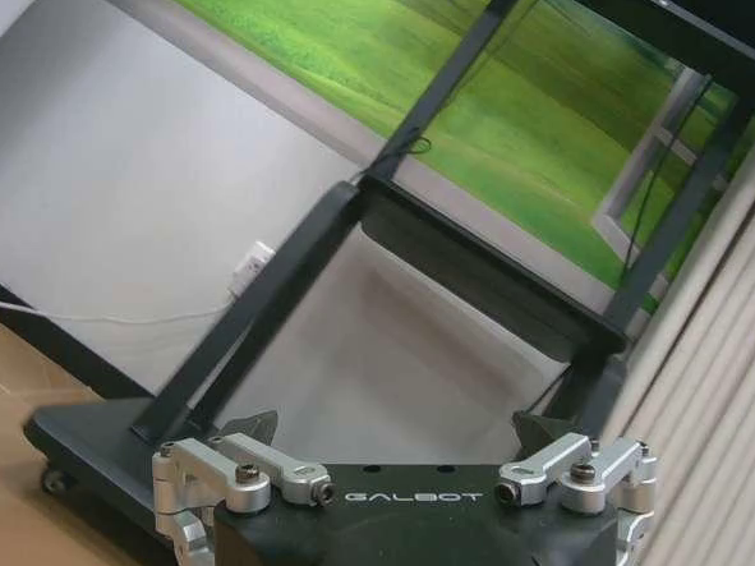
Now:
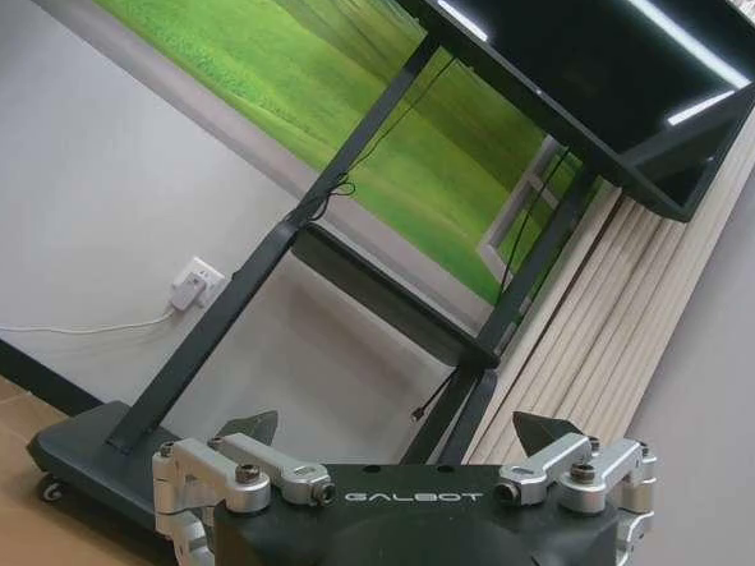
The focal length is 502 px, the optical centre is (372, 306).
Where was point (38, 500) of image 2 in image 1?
[41, 490]
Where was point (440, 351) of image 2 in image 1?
[548, 343]
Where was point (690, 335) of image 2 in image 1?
out of view
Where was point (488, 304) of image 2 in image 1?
[608, 287]
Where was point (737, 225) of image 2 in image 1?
out of view
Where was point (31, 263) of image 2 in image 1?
[96, 254]
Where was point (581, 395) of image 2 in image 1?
out of view
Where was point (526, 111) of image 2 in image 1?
[647, 37]
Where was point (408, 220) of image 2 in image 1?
[501, 191]
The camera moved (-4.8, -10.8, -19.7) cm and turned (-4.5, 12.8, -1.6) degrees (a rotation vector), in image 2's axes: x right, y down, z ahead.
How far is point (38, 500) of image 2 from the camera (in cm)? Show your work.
In image 1: (41, 490)
Lens distortion: small
Without the rotation = (41, 490) rotated by (4.5, -12.8, 1.6) degrees = (-144, 466)
Shift in x = -144 - 38 = -182 px
Pixels from centre = -144 - 372 = -516 px
Depth = (focal length × move right - pixels from centre × move ahead) / shift = (502 × (-4.8) - (-516) × (-19.7)) / (-182) = (-2409.6 - 10165.2) / (-182) = -12574.8 / (-182) = 69.1 cm
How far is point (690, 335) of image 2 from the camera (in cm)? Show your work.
In image 1: out of view, so can't triangulate
Depth by eye ≈ 129.9 cm
